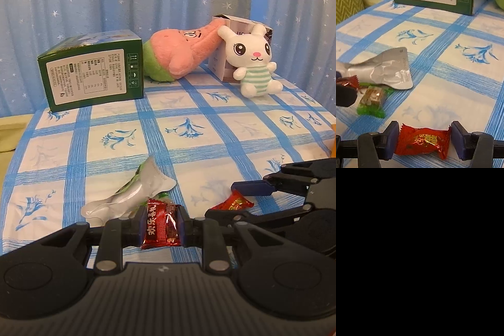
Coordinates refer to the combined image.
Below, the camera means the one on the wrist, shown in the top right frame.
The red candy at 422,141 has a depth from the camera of 14.4 cm.
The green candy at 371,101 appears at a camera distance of 18.5 cm.
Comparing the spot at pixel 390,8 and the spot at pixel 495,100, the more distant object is the spot at pixel 390,8.
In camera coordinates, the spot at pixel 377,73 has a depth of 21.0 cm.
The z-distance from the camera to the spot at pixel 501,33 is 28.6 cm.
